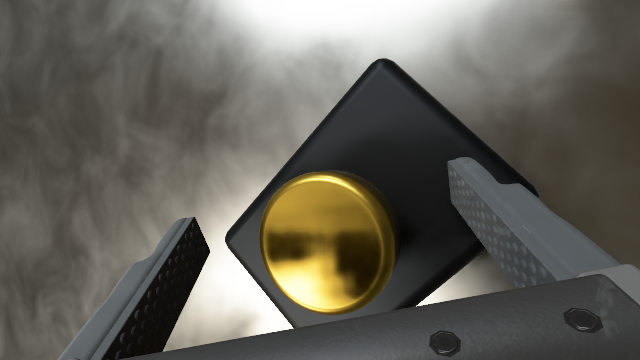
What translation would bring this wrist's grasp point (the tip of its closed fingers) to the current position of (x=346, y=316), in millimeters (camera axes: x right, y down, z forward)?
(13, 57, 24)

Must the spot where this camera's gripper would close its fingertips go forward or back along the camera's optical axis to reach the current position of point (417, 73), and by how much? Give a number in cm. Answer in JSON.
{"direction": "forward", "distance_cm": 5.2}

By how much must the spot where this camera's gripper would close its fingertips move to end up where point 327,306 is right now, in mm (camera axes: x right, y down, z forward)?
(2, 35, -22)

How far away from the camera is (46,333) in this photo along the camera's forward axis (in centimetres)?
35.2

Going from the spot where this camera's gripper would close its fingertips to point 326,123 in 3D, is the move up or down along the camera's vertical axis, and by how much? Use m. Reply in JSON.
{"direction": "up", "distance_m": 0.041}

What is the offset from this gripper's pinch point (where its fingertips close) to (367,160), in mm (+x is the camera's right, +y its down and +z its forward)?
(22, -22, 15)

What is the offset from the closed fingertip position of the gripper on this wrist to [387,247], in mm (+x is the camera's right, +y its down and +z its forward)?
(23, 11, -31)

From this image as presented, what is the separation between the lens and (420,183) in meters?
0.159

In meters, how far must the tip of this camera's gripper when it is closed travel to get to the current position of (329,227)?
0.025

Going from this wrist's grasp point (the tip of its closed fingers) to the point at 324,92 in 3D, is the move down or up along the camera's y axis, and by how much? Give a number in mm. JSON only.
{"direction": "up", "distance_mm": 70}

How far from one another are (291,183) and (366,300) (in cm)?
5.1

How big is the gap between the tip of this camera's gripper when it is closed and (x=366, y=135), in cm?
4.3

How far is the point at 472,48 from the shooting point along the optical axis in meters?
0.192

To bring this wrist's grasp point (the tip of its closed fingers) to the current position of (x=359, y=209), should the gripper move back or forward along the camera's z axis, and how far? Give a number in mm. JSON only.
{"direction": "back", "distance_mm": 29}

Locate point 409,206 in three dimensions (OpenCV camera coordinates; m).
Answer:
(0.042, 0.012, 0.161)

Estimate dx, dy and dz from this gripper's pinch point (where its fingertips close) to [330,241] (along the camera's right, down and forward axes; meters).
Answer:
(0.003, 0.010, -0.024)

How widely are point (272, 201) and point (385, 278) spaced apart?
0.052 m

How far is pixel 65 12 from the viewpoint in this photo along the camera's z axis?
31.2 centimetres

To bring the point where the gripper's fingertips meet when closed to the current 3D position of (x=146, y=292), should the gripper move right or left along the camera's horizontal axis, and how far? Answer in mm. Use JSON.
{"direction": "left", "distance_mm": 56}

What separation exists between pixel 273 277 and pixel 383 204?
53 millimetres
